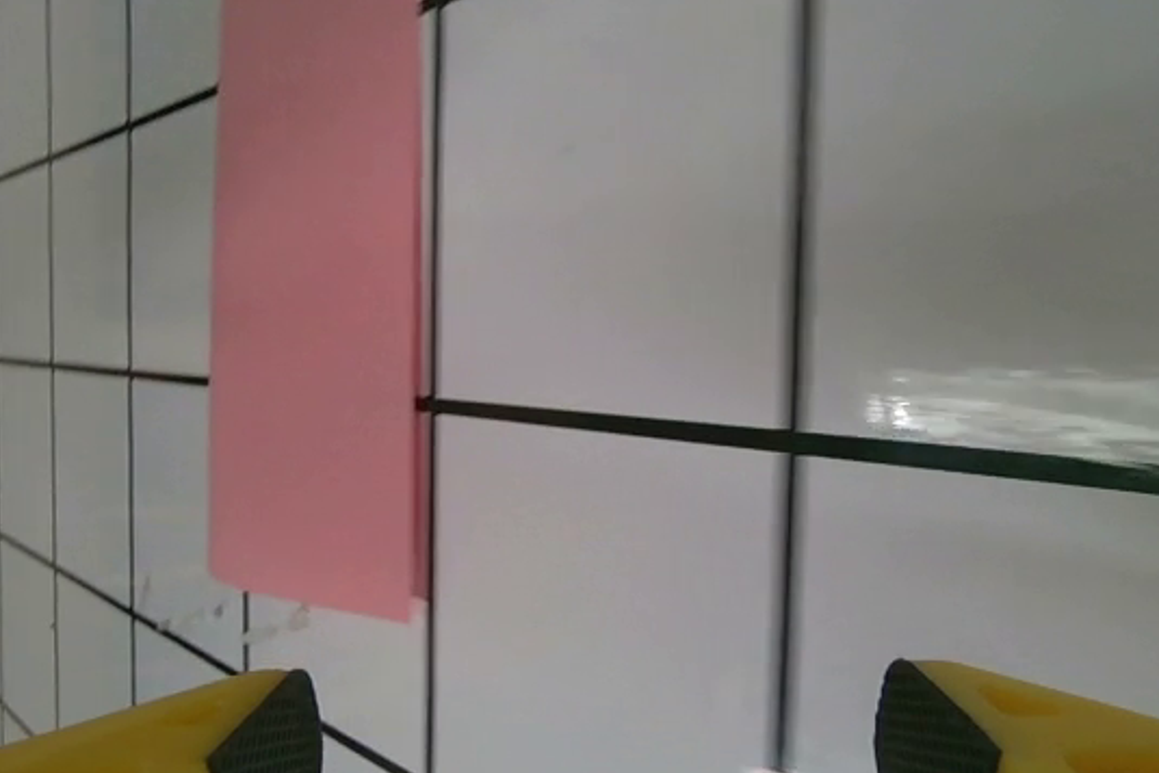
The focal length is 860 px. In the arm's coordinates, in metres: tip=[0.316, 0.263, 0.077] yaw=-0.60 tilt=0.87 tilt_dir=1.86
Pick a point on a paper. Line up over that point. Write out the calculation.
Paper: pixel (317, 174)
Spot straight below the gripper: (865, 609)
Error right in the image ≈ -0.161 m
Error up in the image ≈ 0.106 m
Image right, in the arm's axes = (cos(yaw), sin(yaw)) = (cos(-0.60), sin(-0.60)) = (0.825, -0.565)
Image up, in the arm's axes = (-sin(yaw), cos(yaw)) = (0.565, 0.825)
Move = error right × image right + error up × image up = -0.161 × (0.825, -0.565) + 0.106 × (0.565, 0.825) = (-0.073, 0.178) m
Goal = tip + move = (0.316, 0.263) + (-0.073, 0.178) = (0.243, 0.441) m
Length of the move = √((-0.073)² + 0.178²) = 0.192 m
Lined up before moving (within 0.02 m)? 0.192 ≥ 0.02, so no
